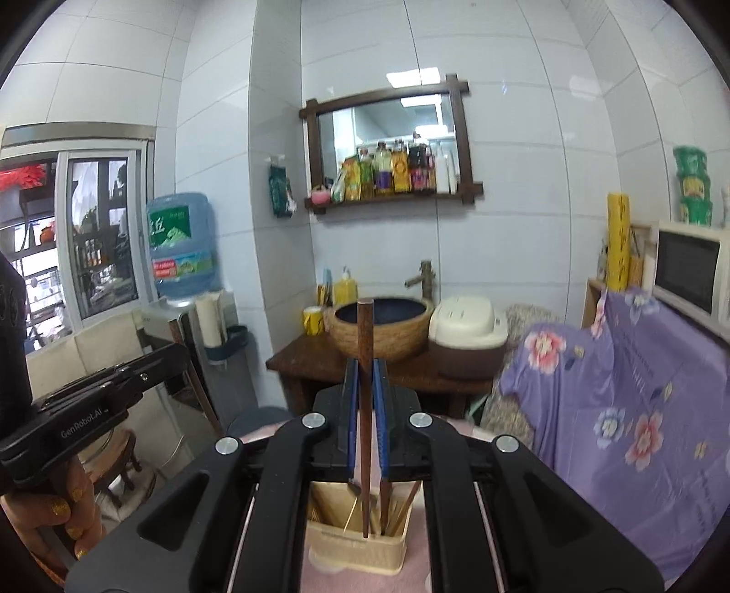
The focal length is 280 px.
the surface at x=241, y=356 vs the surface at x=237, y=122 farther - The surface at x=241, y=356
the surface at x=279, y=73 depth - 94.1 centimeters
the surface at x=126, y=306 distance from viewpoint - 85.1 centimeters
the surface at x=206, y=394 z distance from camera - 88.5 centimeters
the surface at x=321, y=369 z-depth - 91.3 centimeters
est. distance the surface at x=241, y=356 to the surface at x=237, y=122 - 94.5 centimeters
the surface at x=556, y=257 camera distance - 97.4 centimeters
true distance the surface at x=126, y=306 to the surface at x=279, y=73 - 122.2 centimeters
